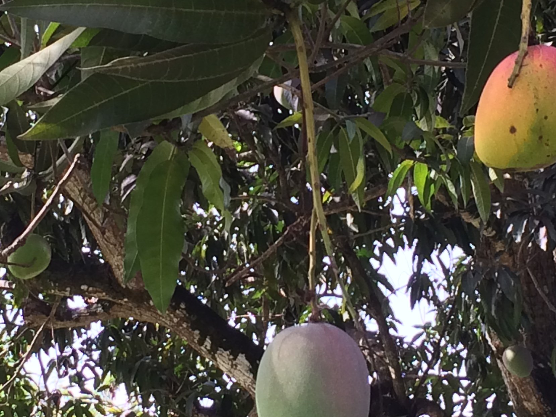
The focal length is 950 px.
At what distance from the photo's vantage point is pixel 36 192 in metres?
1.91

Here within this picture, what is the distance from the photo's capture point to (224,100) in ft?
4.24

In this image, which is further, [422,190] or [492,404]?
[492,404]

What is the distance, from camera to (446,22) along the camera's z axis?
106 centimetres

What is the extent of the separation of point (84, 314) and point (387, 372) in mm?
1293

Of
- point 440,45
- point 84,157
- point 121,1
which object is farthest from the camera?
point 84,157

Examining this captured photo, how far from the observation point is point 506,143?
0.81m

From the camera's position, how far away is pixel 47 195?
7.53ft

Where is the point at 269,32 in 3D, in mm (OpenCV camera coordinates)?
(-8, -170, 909)

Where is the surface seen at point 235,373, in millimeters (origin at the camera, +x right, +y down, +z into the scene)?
(-162, 619, 3647)

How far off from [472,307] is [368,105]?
821 millimetres

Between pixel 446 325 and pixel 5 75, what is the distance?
3.24 m

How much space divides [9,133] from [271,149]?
162 centimetres

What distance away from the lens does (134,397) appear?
16.4ft

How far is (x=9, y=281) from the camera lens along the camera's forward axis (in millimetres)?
4043

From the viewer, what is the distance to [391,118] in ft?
7.21

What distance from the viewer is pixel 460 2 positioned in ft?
3.37

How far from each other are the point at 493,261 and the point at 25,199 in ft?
5.38

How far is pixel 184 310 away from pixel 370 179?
0.86 meters

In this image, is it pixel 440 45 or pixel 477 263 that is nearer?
pixel 440 45

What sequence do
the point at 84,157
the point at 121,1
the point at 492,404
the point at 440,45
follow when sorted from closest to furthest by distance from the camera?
the point at 121,1, the point at 440,45, the point at 84,157, the point at 492,404

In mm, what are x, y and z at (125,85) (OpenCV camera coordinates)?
(-144, -116, 890)

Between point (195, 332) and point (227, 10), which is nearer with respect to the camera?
point (227, 10)
